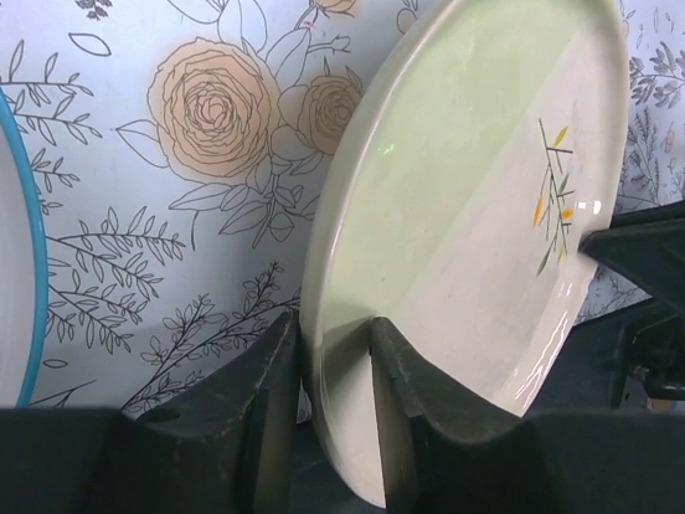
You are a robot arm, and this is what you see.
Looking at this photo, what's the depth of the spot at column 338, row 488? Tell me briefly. It's roughly 0.21m from the lens.
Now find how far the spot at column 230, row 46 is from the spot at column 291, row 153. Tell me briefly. Somewhere around 0.04m.
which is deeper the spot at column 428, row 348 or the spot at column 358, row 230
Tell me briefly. It's the spot at column 428, row 348.
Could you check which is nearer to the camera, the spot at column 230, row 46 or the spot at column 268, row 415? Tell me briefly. The spot at column 268, row 415, by the look of it.
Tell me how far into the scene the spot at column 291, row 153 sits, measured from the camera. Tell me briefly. Somewhere near 0.16m.
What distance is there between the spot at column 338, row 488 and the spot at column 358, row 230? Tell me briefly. Close to 0.13m.
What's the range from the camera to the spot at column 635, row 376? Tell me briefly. Roughly 0.37m.
